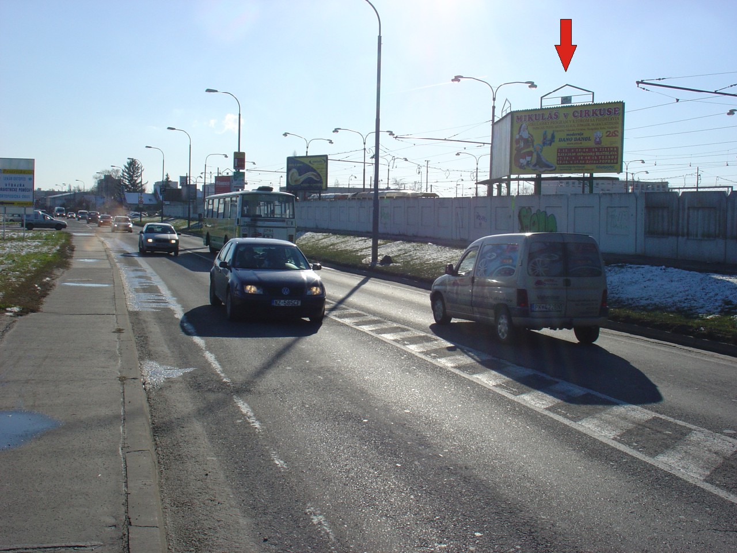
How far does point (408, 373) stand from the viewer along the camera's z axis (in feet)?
28.7

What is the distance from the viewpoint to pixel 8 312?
11898mm

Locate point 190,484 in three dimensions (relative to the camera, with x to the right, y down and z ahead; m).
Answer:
(-1.26, 1.47, 4.88)

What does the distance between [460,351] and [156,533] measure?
23.1 ft

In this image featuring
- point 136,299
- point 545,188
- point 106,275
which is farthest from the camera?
point 545,188

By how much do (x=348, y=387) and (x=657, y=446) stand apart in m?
3.37

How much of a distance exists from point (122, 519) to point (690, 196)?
2301 centimetres

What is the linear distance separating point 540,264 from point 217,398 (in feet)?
18.9

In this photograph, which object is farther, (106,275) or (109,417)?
(106,275)

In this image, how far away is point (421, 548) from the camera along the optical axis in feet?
12.9

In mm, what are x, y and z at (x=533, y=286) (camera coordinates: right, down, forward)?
(2564, 148, 10742)

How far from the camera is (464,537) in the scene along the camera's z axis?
4.09 m

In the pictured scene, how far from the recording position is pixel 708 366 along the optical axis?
993 cm

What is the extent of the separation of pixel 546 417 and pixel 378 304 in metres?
9.86

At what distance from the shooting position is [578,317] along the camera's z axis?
10875mm

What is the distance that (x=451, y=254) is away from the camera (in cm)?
2988

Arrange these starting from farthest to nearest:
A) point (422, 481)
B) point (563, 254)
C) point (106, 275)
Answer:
point (106, 275) → point (563, 254) → point (422, 481)

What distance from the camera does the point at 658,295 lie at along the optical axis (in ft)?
55.5

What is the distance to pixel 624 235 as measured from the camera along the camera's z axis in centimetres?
2561

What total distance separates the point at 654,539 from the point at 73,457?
3.91 m

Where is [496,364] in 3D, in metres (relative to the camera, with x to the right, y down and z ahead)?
(1.74, 1.20, 9.44)

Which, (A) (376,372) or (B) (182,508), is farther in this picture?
(A) (376,372)

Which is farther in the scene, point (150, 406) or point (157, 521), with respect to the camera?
point (150, 406)
